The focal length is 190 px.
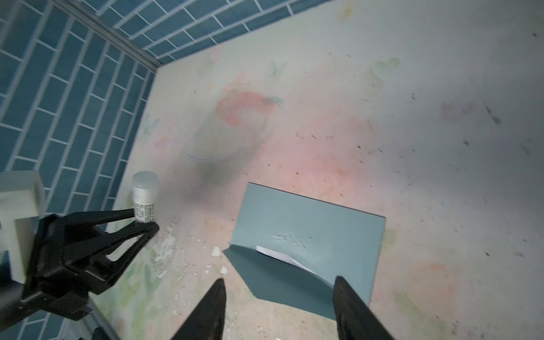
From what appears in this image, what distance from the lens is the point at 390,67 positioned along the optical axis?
0.880ft

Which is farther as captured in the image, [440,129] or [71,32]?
[71,32]

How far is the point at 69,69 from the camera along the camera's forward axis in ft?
1.784

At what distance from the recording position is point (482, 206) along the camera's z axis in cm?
19.0

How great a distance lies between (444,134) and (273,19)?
0.420 metres

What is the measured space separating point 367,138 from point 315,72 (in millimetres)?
149

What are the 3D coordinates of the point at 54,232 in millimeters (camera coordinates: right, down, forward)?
(-234, 53, 202)

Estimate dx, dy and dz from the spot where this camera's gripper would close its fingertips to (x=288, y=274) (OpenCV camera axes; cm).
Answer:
(1.7, 7.5, 17.4)

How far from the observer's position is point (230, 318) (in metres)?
0.302

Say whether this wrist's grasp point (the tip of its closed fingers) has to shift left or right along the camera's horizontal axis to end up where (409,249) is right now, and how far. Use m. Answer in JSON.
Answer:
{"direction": "right", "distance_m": 0.147}

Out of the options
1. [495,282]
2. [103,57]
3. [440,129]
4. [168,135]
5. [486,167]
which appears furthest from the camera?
[103,57]

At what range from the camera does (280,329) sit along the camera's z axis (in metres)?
0.260

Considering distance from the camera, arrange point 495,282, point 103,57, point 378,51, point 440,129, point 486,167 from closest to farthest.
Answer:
point 495,282 → point 486,167 → point 440,129 → point 378,51 → point 103,57

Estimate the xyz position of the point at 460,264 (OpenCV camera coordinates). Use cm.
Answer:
(18.1, 7.9, 18.9)

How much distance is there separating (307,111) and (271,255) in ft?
0.733

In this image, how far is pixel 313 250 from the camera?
0.261 metres

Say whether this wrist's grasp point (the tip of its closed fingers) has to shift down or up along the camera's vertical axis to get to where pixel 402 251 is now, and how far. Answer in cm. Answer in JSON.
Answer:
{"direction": "down", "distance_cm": 2.6}

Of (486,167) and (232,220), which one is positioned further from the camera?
(232,220)

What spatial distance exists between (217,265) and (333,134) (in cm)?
28.4

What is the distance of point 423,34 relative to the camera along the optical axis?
256mm

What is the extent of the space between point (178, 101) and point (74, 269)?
0.474m

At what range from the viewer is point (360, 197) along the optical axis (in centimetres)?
24.9

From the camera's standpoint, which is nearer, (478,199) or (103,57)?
(478,199)

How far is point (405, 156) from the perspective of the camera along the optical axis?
9.20 inches

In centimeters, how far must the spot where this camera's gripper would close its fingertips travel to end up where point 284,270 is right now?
19.3

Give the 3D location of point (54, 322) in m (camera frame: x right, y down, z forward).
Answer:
(-0.659, 0.397, 0.564)

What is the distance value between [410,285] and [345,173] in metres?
0.136
